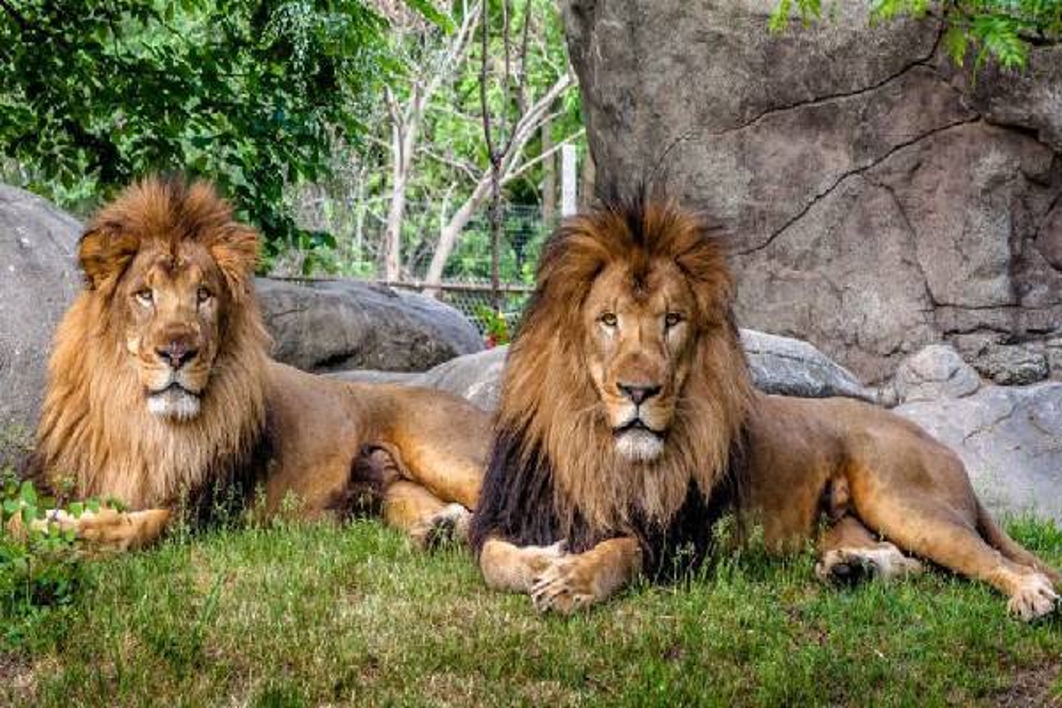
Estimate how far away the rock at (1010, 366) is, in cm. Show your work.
Edges: (971, 363), (1048, 360)
Actual size ≈ 37.6 cm
Apparent size = √((1048 - 971)² + (363 - 360)²) = 77 px
Focal length ≈ 3210 px
Distance = focal length · actual size / apparent size = 3210 · 37.6 / 77 = 1567.5 cm
